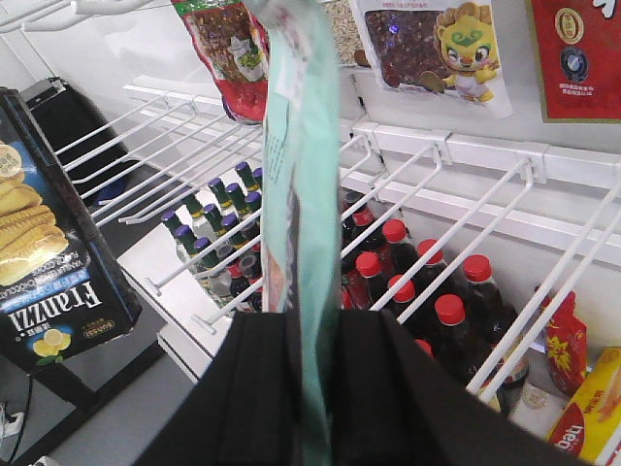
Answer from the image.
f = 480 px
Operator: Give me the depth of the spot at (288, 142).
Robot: About 0.104 m.
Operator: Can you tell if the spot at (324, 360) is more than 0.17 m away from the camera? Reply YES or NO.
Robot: NO.
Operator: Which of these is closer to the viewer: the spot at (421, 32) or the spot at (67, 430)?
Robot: The spot at (421, 32).
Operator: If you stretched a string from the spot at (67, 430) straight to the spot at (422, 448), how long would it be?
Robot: About 1.805 m.
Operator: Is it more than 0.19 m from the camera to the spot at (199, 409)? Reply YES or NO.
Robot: NO.
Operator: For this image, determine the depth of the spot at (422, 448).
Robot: About 0.070 m.
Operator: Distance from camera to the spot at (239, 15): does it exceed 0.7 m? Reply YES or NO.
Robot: NO.
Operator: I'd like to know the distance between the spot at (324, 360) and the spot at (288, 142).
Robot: About 0.047 m.
